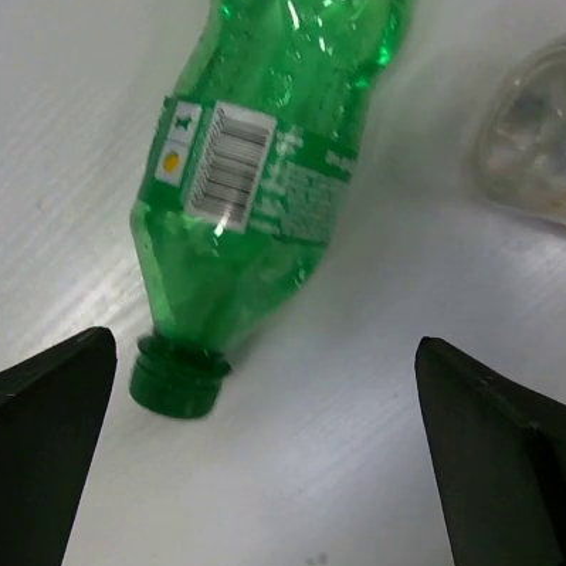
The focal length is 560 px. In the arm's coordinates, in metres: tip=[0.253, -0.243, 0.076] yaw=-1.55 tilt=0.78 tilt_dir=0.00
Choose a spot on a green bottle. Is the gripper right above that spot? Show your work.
Green bottle: pixel (261, 122)
Spot straight below the gripper: (264, 328)
Gap right in the image ≈ 0.000 m
Gap up in the image ≈ 0.059 m
Image right, in the arm's axes = (cos(yaw), sin(yaw)) = (cos(-1.55), sin(-1.55)) = (0.021, -1.000)
Image up, in the arm's axes = (-sin(yaw), cos(yaw)) = (1.000, 0.021)
Move = gap right * image right + gap up * image up = 0.000 * (0.021, -1.000) + 0.059 * (1.000, 0.021) = (0.059, 0.001) m
Goal = tip + move = (0.253, -0.243) + (0.059, 0.001) = (0.312, -0.242) m
Length of the move = sqrt(0.059^2 + 0.001^2) = 0.059 m
Lined up (within 0.02 m)? 0.059 >= 0.02, so no
